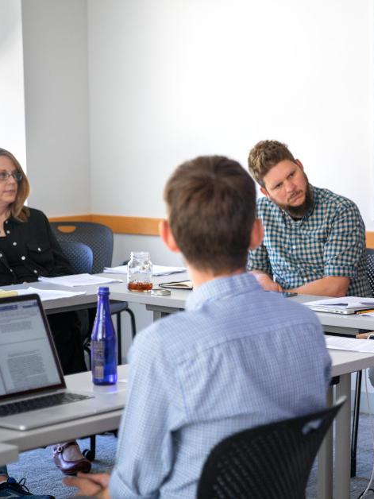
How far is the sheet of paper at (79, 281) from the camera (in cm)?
421.1
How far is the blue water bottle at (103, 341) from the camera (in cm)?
239.6
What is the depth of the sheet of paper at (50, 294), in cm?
381.2
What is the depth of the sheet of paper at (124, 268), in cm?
455.1
